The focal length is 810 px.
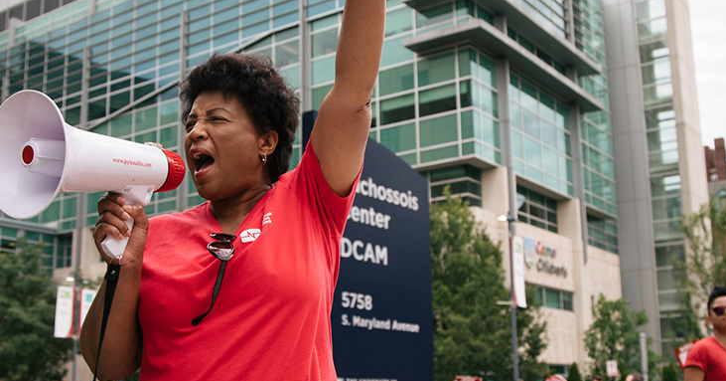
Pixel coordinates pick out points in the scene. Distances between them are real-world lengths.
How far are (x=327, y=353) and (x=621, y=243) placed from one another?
42.7 meters

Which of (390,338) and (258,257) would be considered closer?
(258,257)

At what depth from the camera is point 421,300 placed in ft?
24.0

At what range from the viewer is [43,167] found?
1854mm

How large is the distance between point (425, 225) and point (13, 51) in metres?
45.6

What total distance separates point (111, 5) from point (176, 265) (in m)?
46.4

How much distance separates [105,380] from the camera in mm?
1979

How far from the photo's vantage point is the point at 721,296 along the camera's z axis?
19.8 feet

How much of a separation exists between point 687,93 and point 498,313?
79.5ft

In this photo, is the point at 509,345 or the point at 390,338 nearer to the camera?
the point at 390,338

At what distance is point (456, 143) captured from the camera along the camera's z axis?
3199 centimetres

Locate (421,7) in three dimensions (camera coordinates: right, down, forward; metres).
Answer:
(2.40, -7.47, 33.53)

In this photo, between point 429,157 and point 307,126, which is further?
point 429,157

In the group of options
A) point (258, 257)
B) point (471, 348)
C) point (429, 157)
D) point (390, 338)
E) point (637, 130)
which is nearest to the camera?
point (258, 257)

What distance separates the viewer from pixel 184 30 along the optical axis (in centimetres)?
3950

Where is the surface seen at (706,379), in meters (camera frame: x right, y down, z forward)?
(2.45, 1.35, 5.73)

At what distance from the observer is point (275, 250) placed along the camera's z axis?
1.83 metres

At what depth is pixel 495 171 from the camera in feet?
108

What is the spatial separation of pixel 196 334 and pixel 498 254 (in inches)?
989

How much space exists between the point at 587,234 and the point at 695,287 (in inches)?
244

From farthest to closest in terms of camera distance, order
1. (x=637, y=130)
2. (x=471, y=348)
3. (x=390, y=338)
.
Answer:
(x=637, y=130) > (x=471, y=348) > (x=390, y=338)

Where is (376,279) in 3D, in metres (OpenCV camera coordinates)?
(0.12, 0.74, 6.75)

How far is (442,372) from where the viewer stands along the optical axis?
25.6m
